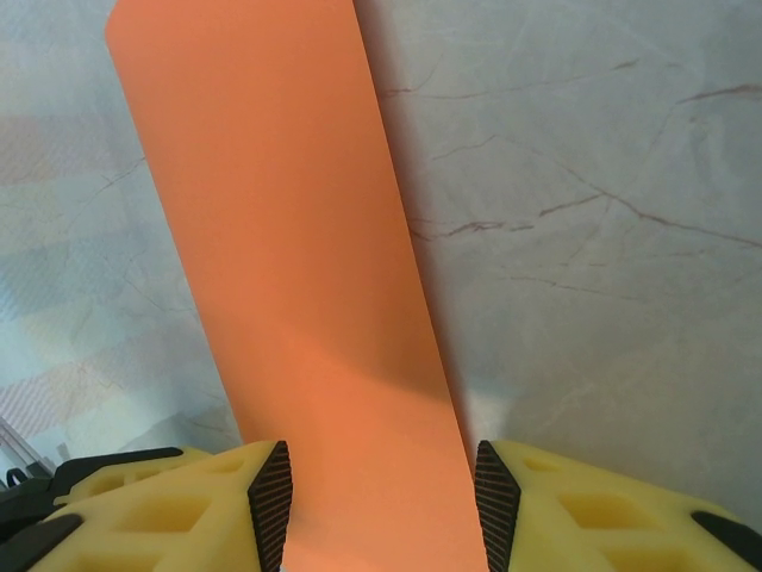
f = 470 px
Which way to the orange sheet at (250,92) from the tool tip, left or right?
The orange sheet at (250,92)? left.

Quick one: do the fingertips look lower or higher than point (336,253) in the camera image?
In the camera image, the fingertips appear lower than point (336,253).

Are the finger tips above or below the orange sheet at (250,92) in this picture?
In the picture, the finger tips are below the orange sheet at (250,92).

